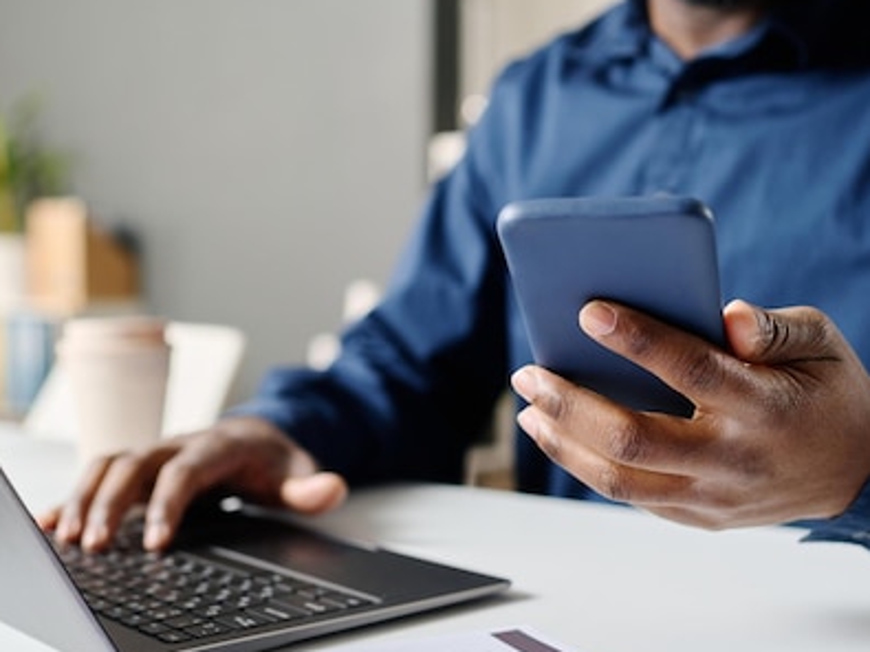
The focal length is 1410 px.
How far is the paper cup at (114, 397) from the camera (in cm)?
114.1
